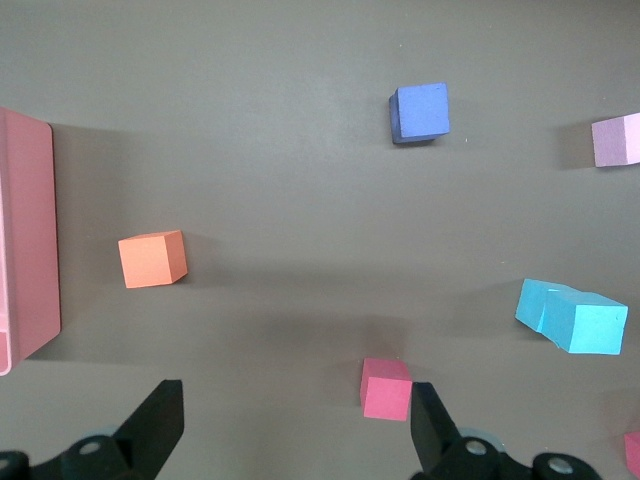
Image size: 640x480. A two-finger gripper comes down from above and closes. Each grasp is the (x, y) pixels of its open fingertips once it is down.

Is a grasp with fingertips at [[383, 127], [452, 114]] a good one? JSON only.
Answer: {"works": true}

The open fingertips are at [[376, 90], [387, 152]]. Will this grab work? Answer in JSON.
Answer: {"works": false, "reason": "slips"}

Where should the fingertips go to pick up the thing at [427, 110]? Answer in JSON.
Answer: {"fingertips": [[413, 79], [420, 149]]}

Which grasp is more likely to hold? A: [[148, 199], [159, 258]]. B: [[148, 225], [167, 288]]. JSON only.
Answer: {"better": "B", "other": "finger_hits_object"}

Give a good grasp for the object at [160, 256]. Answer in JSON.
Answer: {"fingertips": [[152, 228], [162, 286]]}

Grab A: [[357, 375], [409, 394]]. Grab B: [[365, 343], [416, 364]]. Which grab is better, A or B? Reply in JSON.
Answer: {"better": "A", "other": "slips"}

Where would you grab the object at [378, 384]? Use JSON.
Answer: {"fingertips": [[356, 387], [408, 389]]}

